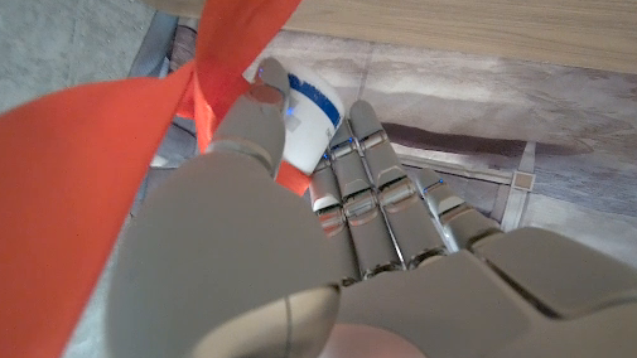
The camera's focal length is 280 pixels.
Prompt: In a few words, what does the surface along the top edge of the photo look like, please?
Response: Light brown with wood grain

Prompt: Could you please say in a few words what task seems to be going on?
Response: Gripping a white object with a blue stripe

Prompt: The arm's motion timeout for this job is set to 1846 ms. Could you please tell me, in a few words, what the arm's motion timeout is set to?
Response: 1846 ms

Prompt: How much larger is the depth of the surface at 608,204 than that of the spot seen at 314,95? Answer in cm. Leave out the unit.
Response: 24

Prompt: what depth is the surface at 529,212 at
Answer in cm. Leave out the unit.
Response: 41

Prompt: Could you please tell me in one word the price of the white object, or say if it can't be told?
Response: Unknown

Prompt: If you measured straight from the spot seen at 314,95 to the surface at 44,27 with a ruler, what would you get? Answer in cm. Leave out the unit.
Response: 85

